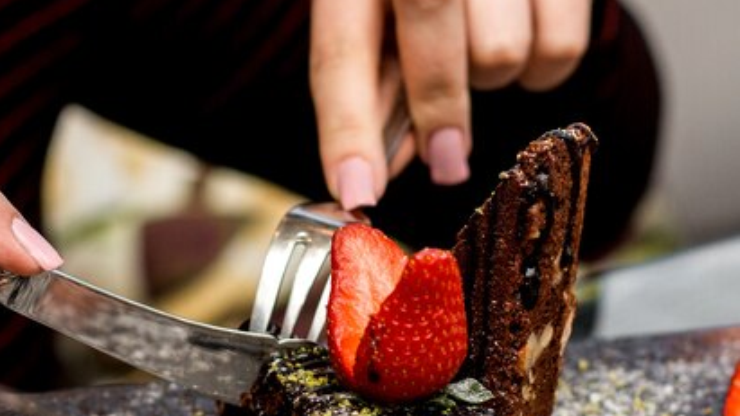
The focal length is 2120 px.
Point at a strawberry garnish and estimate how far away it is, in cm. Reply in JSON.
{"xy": [393, 317], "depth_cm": 48.9}
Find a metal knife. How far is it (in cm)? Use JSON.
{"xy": [87, 312], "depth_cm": 53.0}
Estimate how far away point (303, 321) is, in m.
0.55
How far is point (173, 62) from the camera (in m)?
0.75
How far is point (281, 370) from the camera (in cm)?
52.1
